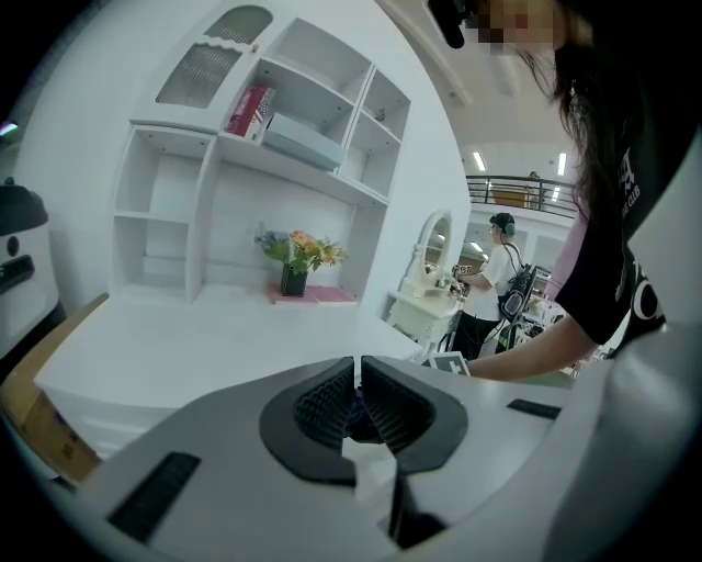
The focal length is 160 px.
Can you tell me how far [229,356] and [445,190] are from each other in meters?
1.95

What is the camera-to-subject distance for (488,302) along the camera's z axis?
1.19m

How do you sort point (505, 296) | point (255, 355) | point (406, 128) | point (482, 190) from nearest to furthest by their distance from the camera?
point (255, 355) < point (406, 128) < point (505, 296) < point (482, 190)

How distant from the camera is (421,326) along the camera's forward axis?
1.09 metres

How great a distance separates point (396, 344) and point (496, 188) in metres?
5.08

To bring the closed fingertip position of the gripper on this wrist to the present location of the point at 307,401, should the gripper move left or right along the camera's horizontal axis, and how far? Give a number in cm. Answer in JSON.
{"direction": "left", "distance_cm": 2.9}

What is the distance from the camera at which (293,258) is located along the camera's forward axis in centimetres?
61.6

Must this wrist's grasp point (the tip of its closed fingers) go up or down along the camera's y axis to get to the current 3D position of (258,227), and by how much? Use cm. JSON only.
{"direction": "up", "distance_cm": 24.8}

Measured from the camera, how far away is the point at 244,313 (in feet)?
1.50

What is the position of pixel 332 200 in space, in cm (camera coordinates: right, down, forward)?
(-10.3, -39.7, 79.7)

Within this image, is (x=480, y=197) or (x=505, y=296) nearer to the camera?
(x=505, y=296)

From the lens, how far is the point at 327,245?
1.847 ft

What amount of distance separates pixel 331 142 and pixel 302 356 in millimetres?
603

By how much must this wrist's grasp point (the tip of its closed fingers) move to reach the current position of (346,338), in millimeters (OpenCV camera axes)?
(-30, 139, 395)

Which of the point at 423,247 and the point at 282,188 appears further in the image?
the point at 423,247

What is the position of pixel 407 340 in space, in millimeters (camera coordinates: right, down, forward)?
(204, 237, 583)

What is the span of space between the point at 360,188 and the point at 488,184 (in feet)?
15.81

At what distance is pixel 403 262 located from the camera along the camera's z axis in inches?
51.91

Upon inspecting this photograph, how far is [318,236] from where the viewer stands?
813 millimetres

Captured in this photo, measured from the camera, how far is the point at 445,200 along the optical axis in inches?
58.05

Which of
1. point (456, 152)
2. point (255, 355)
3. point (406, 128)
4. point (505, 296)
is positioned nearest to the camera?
point (255, 355)

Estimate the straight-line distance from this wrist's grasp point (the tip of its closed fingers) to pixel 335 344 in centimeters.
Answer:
38.2

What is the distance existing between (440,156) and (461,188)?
0.64 m

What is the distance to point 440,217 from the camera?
54.79 inches

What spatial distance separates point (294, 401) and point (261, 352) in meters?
0.35

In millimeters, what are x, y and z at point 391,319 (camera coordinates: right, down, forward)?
(308, 342, 1302)
